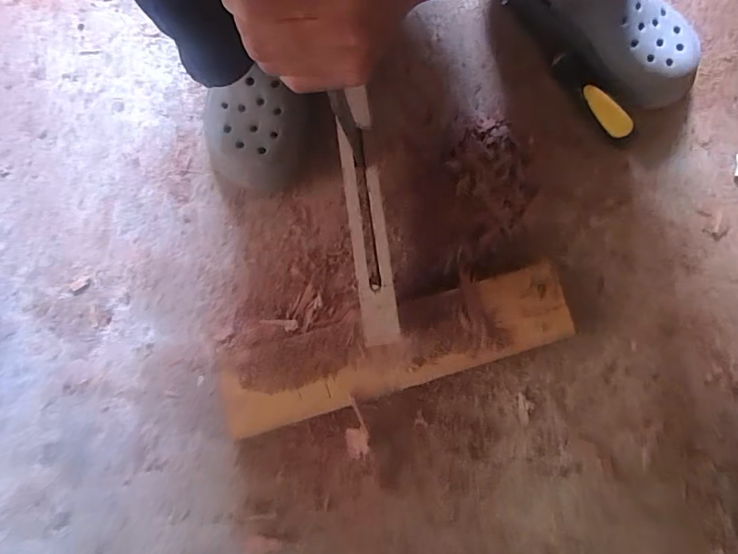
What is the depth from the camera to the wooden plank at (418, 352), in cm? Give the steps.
Opposite edges: (223, 402), (564, 296)
True span across the view ≈ 36.9 cm
Span in the image = √((564 - 223)² + (402 - 296)²) = 357 px
Focal length ≈ 480 px
Depth = focal length × true span / span in the image = 480 × 36.9 / 357 = 49.6 cm
